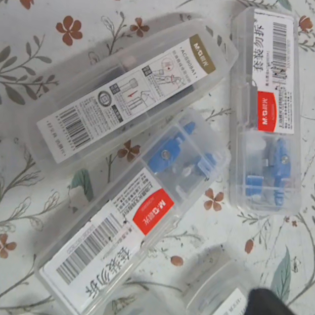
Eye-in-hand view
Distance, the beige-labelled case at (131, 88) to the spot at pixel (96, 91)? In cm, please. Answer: 2.2 cm
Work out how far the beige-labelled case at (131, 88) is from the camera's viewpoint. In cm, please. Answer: 20.5 cm
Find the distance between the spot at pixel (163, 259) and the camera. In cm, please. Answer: 21.6 cm
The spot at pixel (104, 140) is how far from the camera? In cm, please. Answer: 20.5 cm
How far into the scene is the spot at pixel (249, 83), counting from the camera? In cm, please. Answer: 22.0 cm
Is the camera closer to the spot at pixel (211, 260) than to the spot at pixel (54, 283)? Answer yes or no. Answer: No
